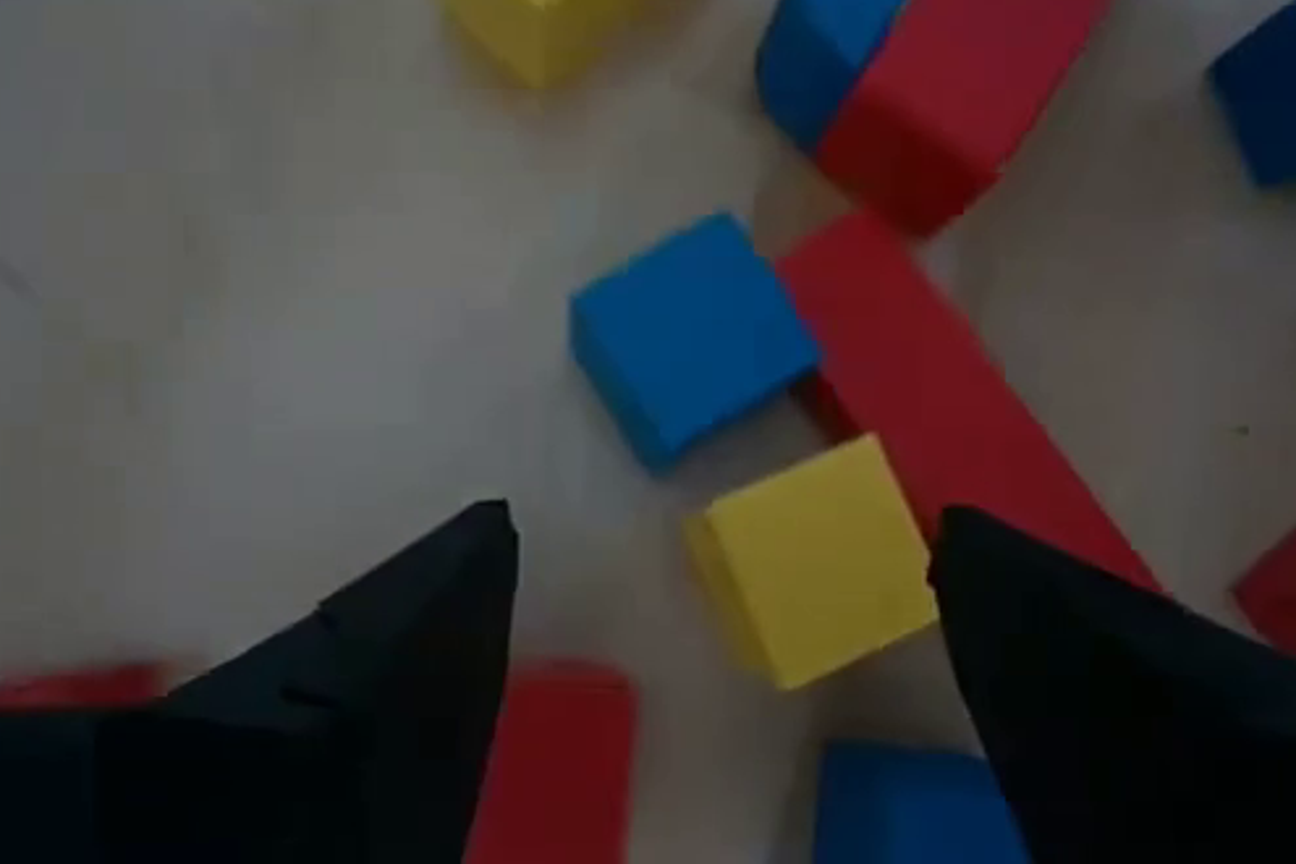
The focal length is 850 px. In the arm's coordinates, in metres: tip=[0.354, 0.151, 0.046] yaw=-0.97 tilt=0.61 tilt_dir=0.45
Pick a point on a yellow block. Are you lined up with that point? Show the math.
Yellow block: pixel (812, 558)
Going straight down, the gripper lands at: (661, 560)
Error right in the image ≈ 0.019 m
Error up in the image ≈ -0.002 m
Image right, in the arm's axes = (cos(yaw), sin(yaw)) = (cos(-0.97), sin(-0.97)) = (0.565, -0.825)
Image up, in the arm's axes = (-sin(yaw), cos(yaw)) = (0.825, 0.565)
Move = error right · image right + error up · image up = 0.019 · (0.565, -0.825) + (-0.002) · (0.825, 0.565) = (0.009, -0.017) m
Target = tip + move = (0.354, 0.151) + (0.009, -0.017) = (0.363, 0.134) m
Length of the move = √(0.009² + (-0.017)²) = 0.019 m
Lined up (within 0.02 m)? 0.019 < 0.02, so yes
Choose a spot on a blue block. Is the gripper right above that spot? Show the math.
Blue block: pixel (689, 336)
Going straight down, the gripper lands at: (661, 560)
Error right in the image ≈ 0.000 m
Error up in the image ≈ 0.032 m
Image right, in the arm's axes = (cos(yaw), sin(yaw)) = (cos(-0.97), sin(-0.97)) = (0.565, -0.825)
Image up, in the arm's axes = (-sin(yaw), cos(yaw)) = (0.825, 0.565)
Move = error right · image right + error up · image up = 0.000 · (0.565, -0.825) + 0.032 · (0.825, 0.565) = (0.026, 0.018) m
Target = tip + move = (0.354, 0.151) + (0.026, 0.018) = (0.380, 0.169) m
Length of the move = √(0.026² + 0.018²) = 0.032 m
Lined up (within 0.02 m)? 0.032 ≥ 0.02, so no
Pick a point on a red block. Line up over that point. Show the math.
Red block: pixel (909, 383)
Going straight down, the gripper lands at: (661, 560)
Error right in the image ≈ 0.043 m
Error up in the image ≈ 0.030 m
Image right, in the arm's axes = (cos(yaw), sin(yaw)) = (cos(-0.97), sin(-0.97)) = (0.565, -0.825)
Image up, in the arm's axes = (-sin(yaw), cos(yaw)) = (0.825, 0.565)
Move = error right · image right + error up · image up = 0.043 · (0.565, -0.825) + 0.030 · (0.825, 0.565) = (0.049, -0.019) m
Target = tip + move = (0.354, 0.151) + (0.049, -0.019) = (0.403, 0.132) m
Length of the move = √(0.049² + (-0.019)²) = 0.053 m
Lined up already (within 0.02 m)? 0.053 ≥ 0.02, so no
